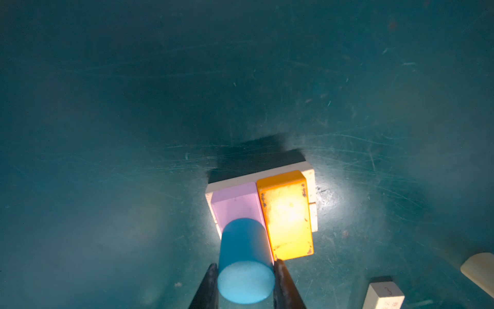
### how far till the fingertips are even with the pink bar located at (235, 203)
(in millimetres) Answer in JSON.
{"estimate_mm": 27}

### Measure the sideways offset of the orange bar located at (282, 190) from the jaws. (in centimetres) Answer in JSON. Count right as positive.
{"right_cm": 2.4}

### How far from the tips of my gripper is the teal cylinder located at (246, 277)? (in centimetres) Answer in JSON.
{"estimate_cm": 0.9}

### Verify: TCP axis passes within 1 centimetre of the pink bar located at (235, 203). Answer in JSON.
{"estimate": false}

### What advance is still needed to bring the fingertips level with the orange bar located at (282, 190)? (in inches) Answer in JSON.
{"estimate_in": 1.1}

